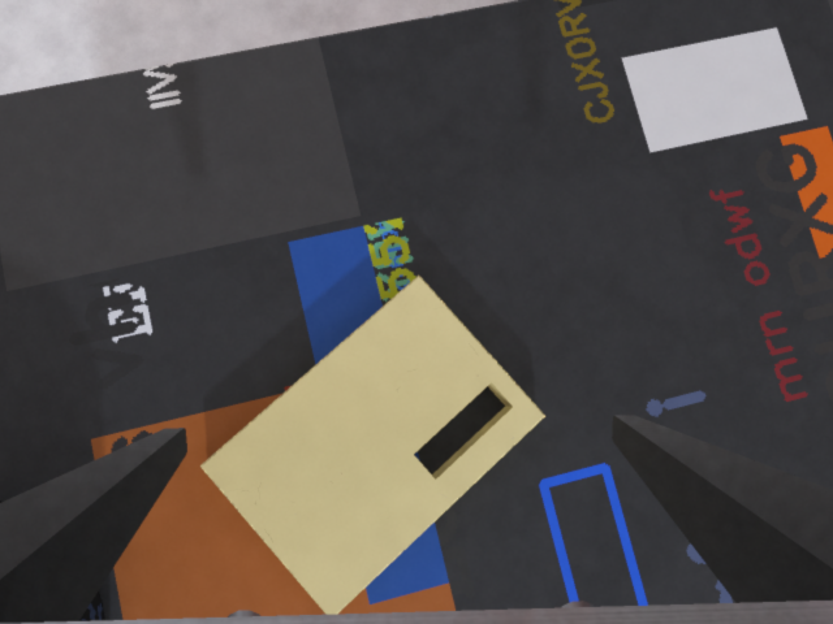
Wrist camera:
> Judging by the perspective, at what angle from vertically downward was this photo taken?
10°
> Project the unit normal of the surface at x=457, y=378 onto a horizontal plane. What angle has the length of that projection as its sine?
0°
